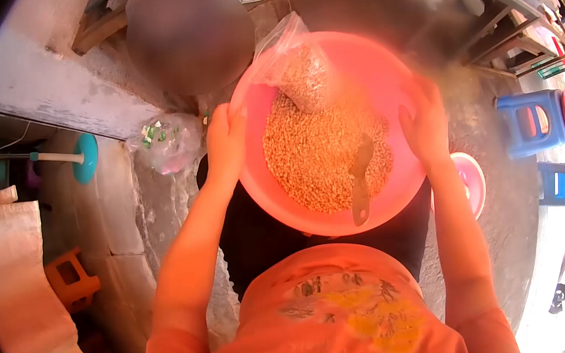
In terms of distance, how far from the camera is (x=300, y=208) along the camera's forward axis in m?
0.360

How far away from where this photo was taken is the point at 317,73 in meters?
0.313

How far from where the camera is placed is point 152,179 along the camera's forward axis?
0.816m

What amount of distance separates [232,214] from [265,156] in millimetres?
130

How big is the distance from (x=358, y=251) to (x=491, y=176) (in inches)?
39.37

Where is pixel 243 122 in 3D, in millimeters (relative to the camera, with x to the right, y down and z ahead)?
(-56, -77, 317)

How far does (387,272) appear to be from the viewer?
0.310 metres

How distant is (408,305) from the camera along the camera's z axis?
7.36 inches

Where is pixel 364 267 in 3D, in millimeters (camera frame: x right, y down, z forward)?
(125, 141, 316)

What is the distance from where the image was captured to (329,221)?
0.346m

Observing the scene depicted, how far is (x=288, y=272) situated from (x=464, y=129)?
3.310 ft

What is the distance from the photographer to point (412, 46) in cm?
83.6

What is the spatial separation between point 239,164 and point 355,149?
0.655 feet

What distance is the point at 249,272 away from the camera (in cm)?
41.7

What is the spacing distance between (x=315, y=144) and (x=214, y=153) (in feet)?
0.528

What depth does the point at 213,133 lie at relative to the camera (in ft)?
0.982

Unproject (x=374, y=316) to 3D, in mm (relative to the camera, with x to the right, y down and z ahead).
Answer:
(89, 140, 182)
